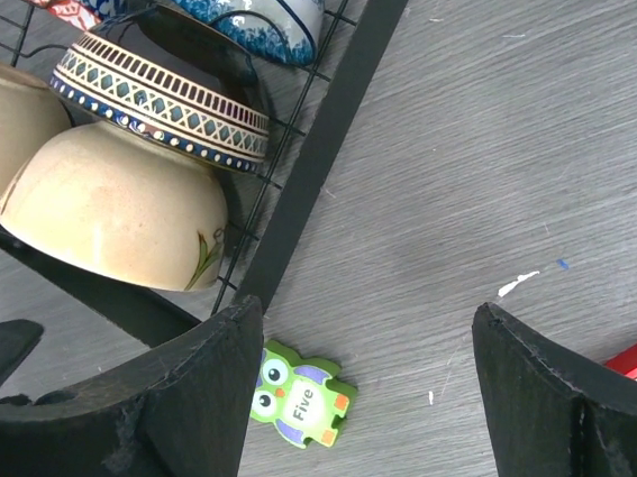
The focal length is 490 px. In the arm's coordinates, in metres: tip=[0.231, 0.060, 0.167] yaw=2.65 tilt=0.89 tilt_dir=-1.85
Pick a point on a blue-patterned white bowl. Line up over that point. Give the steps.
Blue-patterned white bowl: pixel (300, 1)
Where the gripper would land: (436, 281)
Error right in the picture ≈ -0.057 m
Error up in the picture ≈ 0.144 m
Picture right, in the arm's axes = (cos(yaw), sin(yaw)) = (cos(2.65), sin(2.65)) = (-0.882, 0.472)
Picture up, in the arm's axes = (-sin(yaw), cos(yaw)) = (-0.472, -0.882)
Move = error right × picture right + error up × picture up = -0.057 × (-0.882, 0.472) + 0.144 × (-0.472, -0.882) = (-0.018, -0.154) m
Goal = tip + move = (0.231, 0.060) + (-0.018, -0.154) = (0.213, -0.094) m
Distance to move = √((-0.018)² + (-0.154)²) = 0.155 m
Already lined up (within 0.02 m)? 0.155 ≥ 0.02, so no
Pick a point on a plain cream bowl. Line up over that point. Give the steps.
Plain cream bowl: pixel (115, 203)
Where the gripper would land: (436, 281)
Error right in the picture ≈ -0.133 m
Error up in the picture ≈ 0.041 m
Picture right, in the arm's axes = (cos(yaw), sin(yaw)) = (cos(2.65), sin(2.65)) = (-0.882, 0.472)
Picture up, in the arm's axes = (-sin(yaw), cos(yaw)) = (-0.472, -0.882)
Move = error right × picture right + error up × picture up = -0.133 × (-0.882, 0.472) + 0.041 × (-0.472, -0.882) = (0.098, -0.099) m
Goal = tip + move = (0.231, 0.060) + (0.098, -0.099) = (0.329, -0.039) m
Distance to move = √(0.098² + (-0.099)²) = 0.139 m
Already lined up (within 0.02 m)? 0.139 ≥ 0.02, so no
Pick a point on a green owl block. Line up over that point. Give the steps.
Green owl block: pixel (300, 398)
Where the gripper would land: (436, 281)
Error right in the picture ≈ -0.083 m
Error up in the picture ≈ -0.075 m
Picture right, in the arm's axes = (cos(yaw), sin(yaw)) = (cos(2.65), sin(2.65)) = (-0.882, 0.472)
Picture up, in the arm's axes = (-sin(yaw), cos(yaw)) = (-0.472, -0.882)
Move = error right × picture right + error up × picture up = -0.083 × (-0.882, 0.472) + (-0.075) × (-0.472, -0.882) = (0.109, 0.027) m
Goal = tip + move = (0.231, 0.060) + (0.109, 0.027) = (0.340, 0.087) m
Distance to move = √(0.109² + 0.027²) = 0.112 m
Already lined up (within 0.02 m)? 0.112 ≥ 0.02, so no
